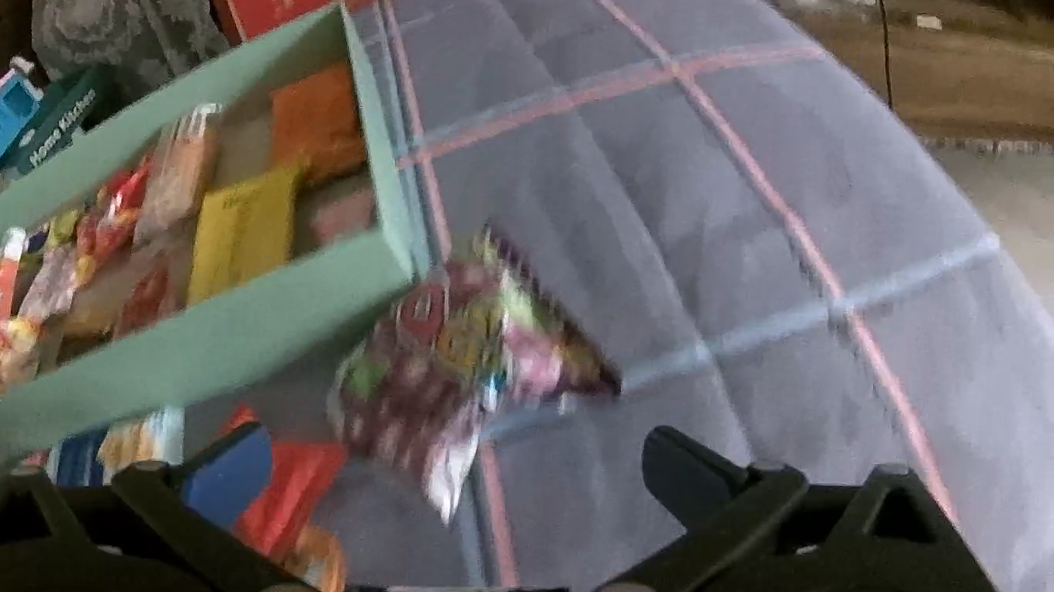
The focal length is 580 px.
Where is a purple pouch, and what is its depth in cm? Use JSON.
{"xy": [457, 368], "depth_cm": 19.2}
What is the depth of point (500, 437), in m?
0.203
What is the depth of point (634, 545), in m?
0.166
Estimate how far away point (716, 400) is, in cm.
18.5
